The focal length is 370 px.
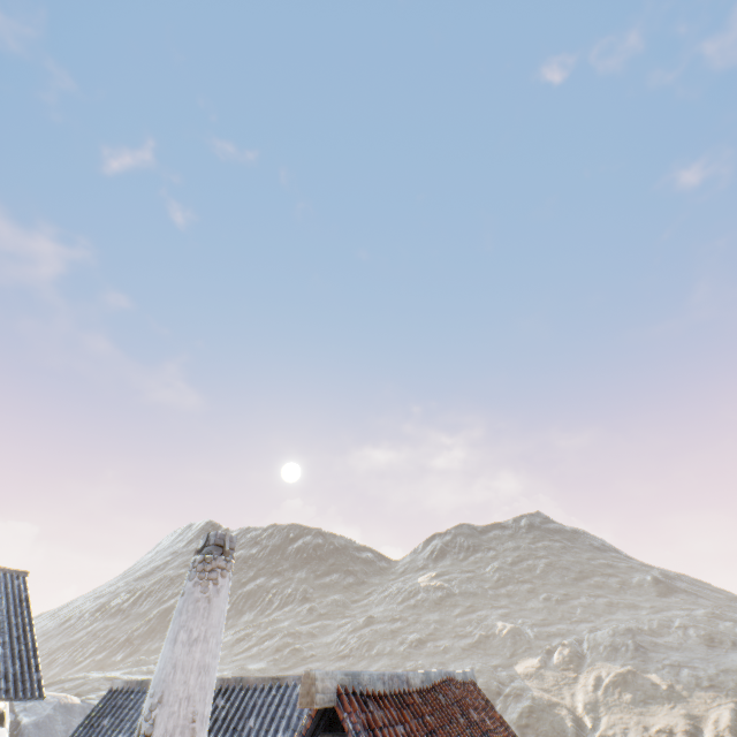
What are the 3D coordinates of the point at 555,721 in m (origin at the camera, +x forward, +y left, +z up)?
(32.94, -16.73, -31.55)

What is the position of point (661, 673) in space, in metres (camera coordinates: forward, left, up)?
(38.06, -30.27, -31.46)

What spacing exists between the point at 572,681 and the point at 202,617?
51.5 meters

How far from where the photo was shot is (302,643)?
59.5m

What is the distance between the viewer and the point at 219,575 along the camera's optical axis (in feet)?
20.6

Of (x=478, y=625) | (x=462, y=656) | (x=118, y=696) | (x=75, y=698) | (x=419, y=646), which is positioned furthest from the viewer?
(x=478, y=625)

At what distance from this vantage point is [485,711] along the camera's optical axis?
849 centimetres

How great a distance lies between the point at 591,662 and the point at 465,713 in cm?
5040

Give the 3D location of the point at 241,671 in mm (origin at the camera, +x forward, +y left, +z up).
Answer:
(48344, 16694, -39808)

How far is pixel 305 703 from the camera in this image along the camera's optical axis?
4.02 m

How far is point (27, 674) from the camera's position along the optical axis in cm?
920

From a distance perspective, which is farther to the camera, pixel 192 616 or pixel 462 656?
pixel 462 656

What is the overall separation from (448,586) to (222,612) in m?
81.9

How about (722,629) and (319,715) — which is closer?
(319,715)

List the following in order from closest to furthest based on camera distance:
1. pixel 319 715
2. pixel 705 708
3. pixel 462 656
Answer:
pixel 319 715 → pixel 705 708 → pixel 462 656

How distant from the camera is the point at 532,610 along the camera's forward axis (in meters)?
62.5

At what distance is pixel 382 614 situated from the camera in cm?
6769

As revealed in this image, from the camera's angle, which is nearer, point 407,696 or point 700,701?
point 407,696

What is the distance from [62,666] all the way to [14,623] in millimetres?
95921

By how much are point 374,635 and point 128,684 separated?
197 ft

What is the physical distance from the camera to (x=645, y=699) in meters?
34.4

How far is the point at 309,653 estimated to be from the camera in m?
55.8

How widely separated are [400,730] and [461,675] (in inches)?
206
